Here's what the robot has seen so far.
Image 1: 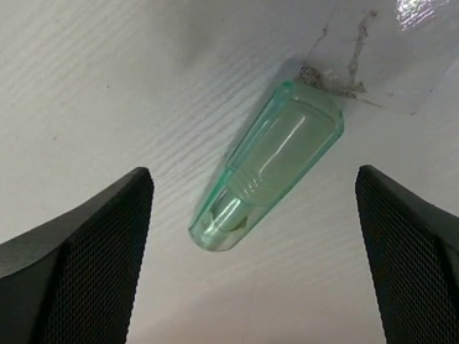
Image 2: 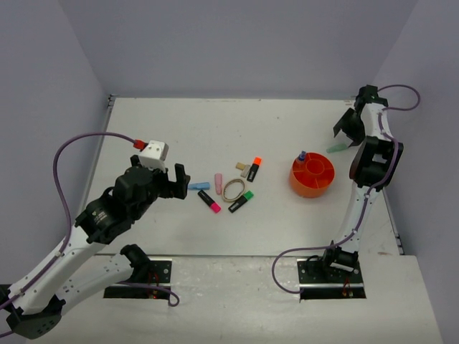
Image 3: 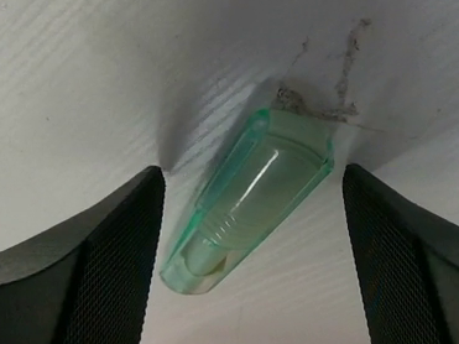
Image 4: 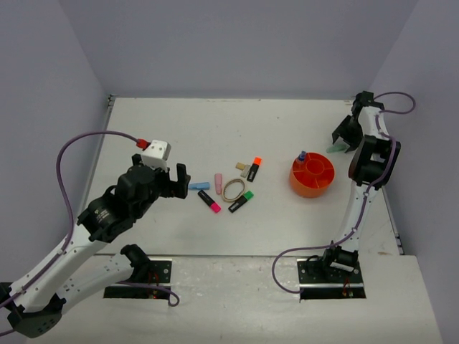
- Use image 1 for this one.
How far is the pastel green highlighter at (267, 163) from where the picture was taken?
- Roughly 17.2 centimetres
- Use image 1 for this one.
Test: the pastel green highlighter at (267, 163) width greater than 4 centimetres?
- No
